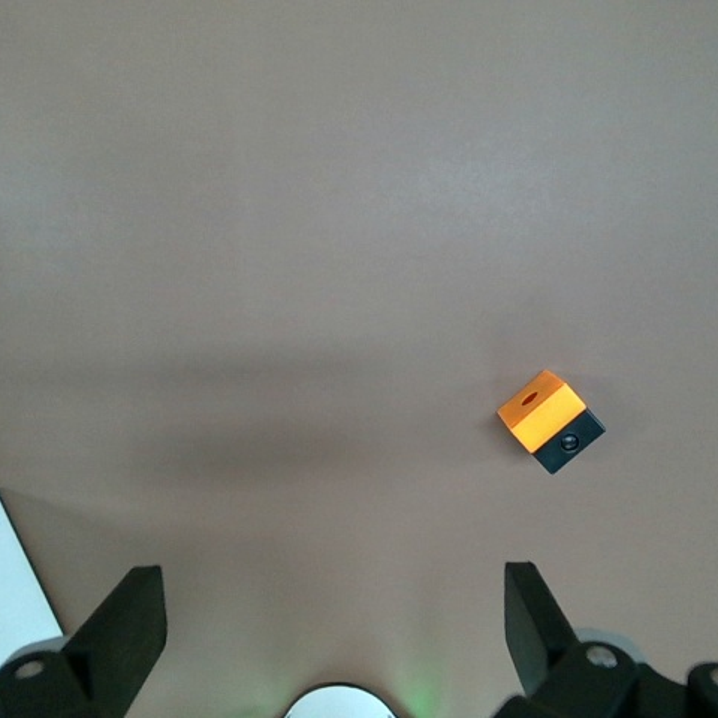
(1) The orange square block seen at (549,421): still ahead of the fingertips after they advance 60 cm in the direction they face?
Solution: Nope
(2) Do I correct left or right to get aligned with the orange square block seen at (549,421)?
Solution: Pretty sure it's right.
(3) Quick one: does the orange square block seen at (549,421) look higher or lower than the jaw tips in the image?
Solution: In the image, the orange square block seen at (549,421) appears higher than the jaw tips.
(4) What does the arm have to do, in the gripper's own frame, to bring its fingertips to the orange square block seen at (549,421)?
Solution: It's 18.7 cm right, 4.5 cm down and 39.6 cm forward in the gripper's frame.
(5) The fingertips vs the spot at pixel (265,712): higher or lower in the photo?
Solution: In the photo, the fingertips appear higher than the spot at pixel (265,712).
